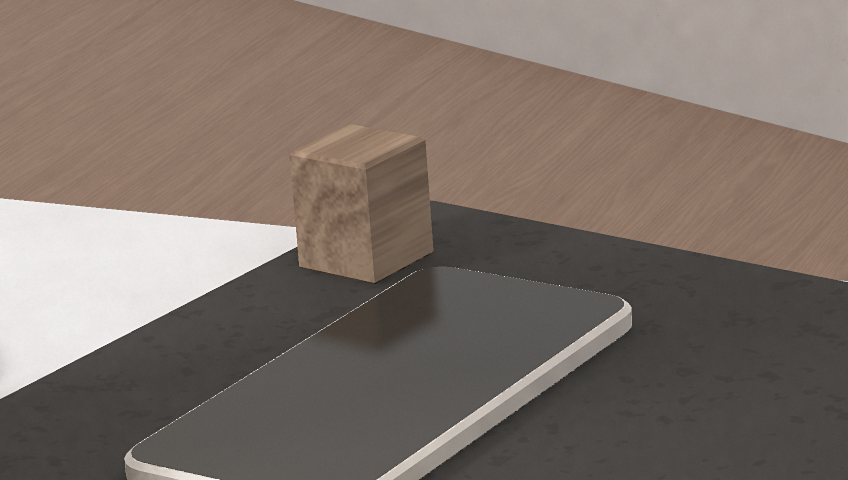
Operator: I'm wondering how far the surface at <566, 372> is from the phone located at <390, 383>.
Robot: Approximately 5.2 centimeters.
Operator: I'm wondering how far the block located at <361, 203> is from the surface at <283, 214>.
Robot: Approximately 281.2 centimeters.
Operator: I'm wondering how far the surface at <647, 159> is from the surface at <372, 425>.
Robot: Approximately 302.5 centimeters.
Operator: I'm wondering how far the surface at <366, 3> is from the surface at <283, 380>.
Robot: Approximately 358.7 centimeters.
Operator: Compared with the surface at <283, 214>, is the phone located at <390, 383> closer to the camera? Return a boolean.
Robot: True
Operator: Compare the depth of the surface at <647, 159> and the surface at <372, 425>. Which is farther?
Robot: The surface at <647, 159>.
